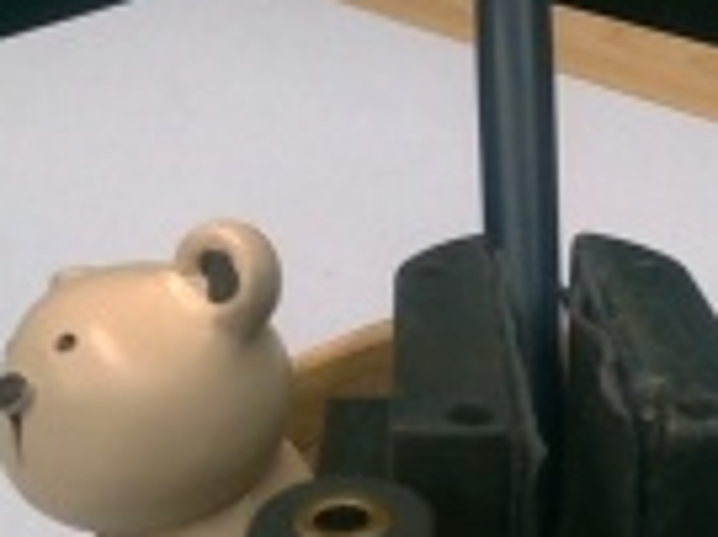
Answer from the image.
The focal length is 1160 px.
Input: Could you estimate how far the surface at column 561, row 316 is from the camera? Tell me briefly.
Output: It's roughly 10 centimetres from the lens.
Input: Could you estimate how far the surface at column 199, row 199 is from the camera? Tell me briefly.
Output: It's roughly 35 centimetres from the lens.
Input: Could you estimate how far the surface at column 130, row 18 is from the camera? Tell me briefly.
Output: It's roughly 50 centimetres from the lens.
Input: Could you estimate how far the surface at column 241, row 151 is from the camera? Tell me briefly.
Output: It's roughly 37 centimetres from the lens.
Input: Could you estimate how far the surface at column 300, row 305 is from the camera? Tell me briefly.
Output: It's roughly 29 centimetres from the lens.
Input: Could you estimate how far the surface at column 162, row 87 is from the camera? Tell me briefly.
Output: It's roughly 43 centimetres from the lens.
Input: the depth at the surface at column 715, row 433? Tell me briefly.
Output: About 7 centimetres from the camera.
Input: distance from the surface at column 162, row 87 to the surface at column 300, row 305? Tell me briefly.
Output: I get 17 centimetres.
